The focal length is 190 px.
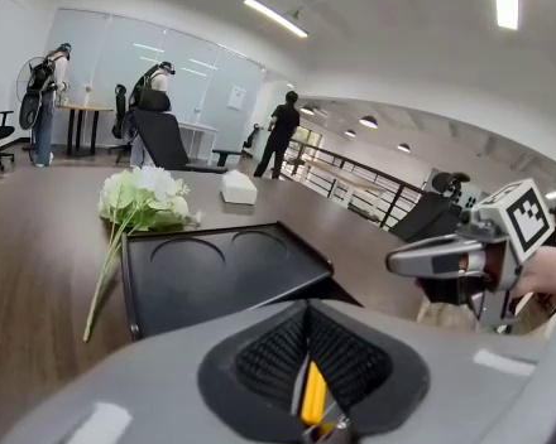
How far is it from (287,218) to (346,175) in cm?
201.6

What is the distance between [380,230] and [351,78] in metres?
3.38

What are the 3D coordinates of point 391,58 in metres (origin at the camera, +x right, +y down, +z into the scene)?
(1.707, -2.564, 2.050)

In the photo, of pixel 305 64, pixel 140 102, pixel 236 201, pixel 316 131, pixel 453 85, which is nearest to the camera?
pixel 236 201

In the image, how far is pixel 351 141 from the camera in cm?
437.0

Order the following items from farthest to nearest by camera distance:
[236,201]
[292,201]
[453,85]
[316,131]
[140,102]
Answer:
[316,131]
[453,85]
[140,102]
[292,201]
[236,201]

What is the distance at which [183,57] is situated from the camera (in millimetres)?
2554

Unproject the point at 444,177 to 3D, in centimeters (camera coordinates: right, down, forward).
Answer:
(94.7, -24.9, 83.6)

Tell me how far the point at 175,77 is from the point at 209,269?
3981 millimetres

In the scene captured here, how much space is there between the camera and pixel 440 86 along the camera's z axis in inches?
60.74

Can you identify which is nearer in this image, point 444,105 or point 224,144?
point 444,105

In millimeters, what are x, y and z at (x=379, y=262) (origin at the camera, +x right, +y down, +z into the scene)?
(278, 117, 477)

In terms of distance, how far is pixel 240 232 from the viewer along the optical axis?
0.29 metres

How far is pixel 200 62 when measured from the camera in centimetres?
273.2

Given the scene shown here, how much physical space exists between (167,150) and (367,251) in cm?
134.4

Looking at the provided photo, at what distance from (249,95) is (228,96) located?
477 mm

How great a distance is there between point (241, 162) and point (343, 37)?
11.513 feet

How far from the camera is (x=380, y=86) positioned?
2.27 m

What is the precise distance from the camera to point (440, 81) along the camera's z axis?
60.12 inches

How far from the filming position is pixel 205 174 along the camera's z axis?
71.7 centimetres

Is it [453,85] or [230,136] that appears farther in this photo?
[230,136]

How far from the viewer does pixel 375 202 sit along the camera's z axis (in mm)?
2646

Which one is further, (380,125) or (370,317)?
(380,125)
